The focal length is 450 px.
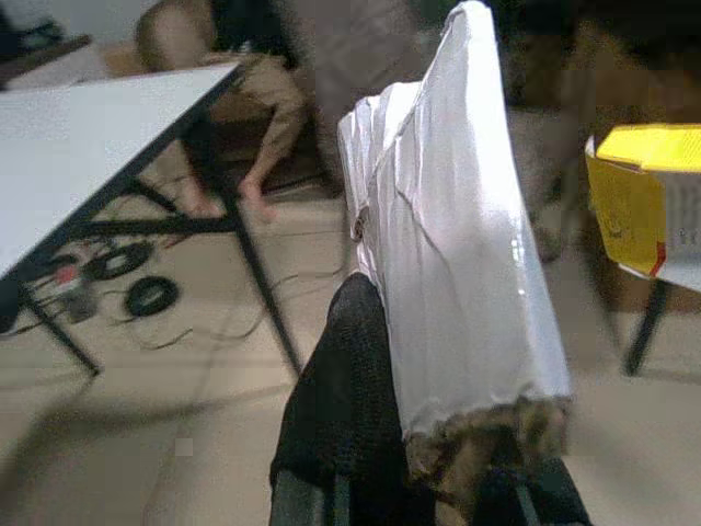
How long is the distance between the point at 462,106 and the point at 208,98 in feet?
1.82

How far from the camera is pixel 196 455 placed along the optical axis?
3.041 ft

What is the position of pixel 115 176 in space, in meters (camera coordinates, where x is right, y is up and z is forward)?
(-0.215, 0.078, 0.396)

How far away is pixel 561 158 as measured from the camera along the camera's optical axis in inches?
35.27

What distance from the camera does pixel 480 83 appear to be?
0.203 ft

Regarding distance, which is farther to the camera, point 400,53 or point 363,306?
point 400,53

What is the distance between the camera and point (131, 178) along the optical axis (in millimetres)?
417

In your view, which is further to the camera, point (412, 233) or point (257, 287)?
point (257, 287)

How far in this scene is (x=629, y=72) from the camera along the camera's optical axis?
2.916 feet

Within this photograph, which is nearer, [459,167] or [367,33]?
[459,167]

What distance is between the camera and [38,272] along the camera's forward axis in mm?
312

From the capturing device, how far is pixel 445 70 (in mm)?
69

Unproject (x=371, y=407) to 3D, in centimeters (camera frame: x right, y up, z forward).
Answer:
(0.2, -2.0, 6.1)

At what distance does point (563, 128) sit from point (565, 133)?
12 mm

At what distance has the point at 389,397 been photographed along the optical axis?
61mm

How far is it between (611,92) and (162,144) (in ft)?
3.07

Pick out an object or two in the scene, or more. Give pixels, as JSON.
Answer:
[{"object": "white wrapper", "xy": [455, 252]}]
